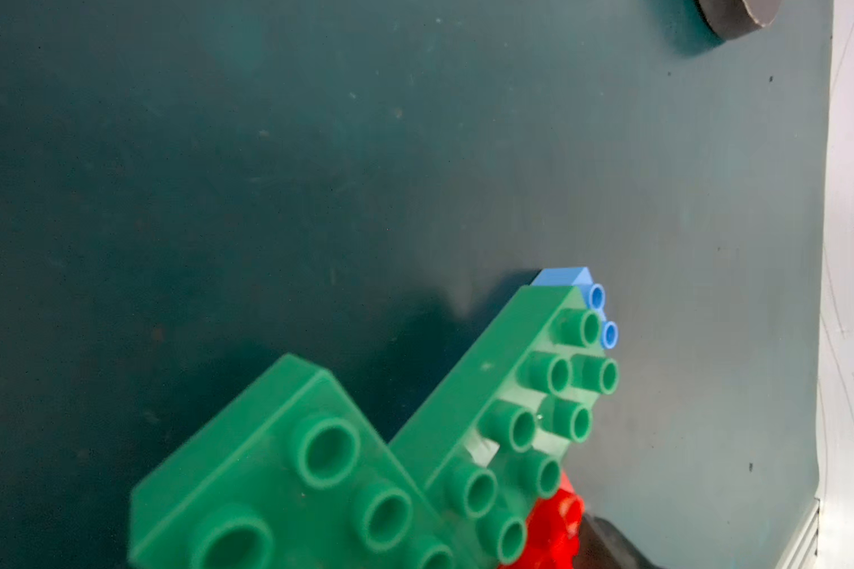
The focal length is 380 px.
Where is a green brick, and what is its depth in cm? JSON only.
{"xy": [518, 393], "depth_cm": 9.1}
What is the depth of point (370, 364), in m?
0.10
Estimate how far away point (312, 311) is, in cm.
9.3
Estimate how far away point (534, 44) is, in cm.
13.3
